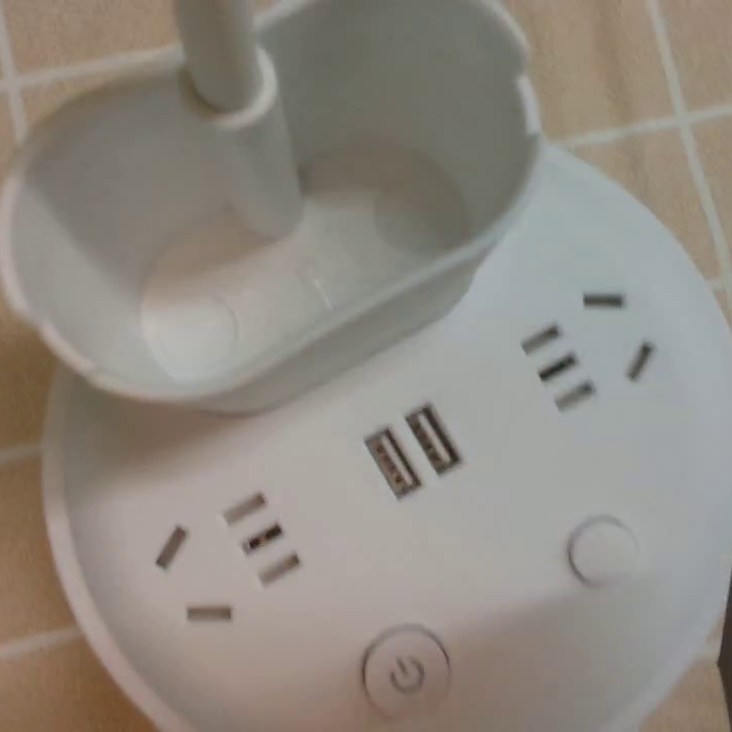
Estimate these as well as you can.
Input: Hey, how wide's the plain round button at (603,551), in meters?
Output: 0.012 meters
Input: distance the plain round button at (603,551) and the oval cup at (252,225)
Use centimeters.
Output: 8.3 centimeters
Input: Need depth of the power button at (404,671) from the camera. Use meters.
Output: 0.155 meters
